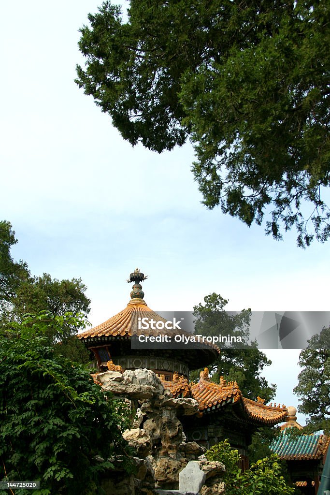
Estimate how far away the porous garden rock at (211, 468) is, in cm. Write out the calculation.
Opposite edges: (200, 468), (225, 468)
Physical span ~ 34.2 cm
Span in the image = 225 - 200 = 25 px
Focal length ~ 480 px
Distance = focal length * physical span / span in the image = 480 * 34.2 / 25 = 656.6 cm
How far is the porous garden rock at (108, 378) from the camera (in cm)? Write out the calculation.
Opposite edges: (96, 379), (123, 375)
Physical span ~ 35.0 cm
Span in the image = sqrt((123 - 96)**2 + (379 - 375)**2) = 27 px
Distance = focal length * physical span / span in the image = 480 * 35.0 / 27 = 622.2 cm
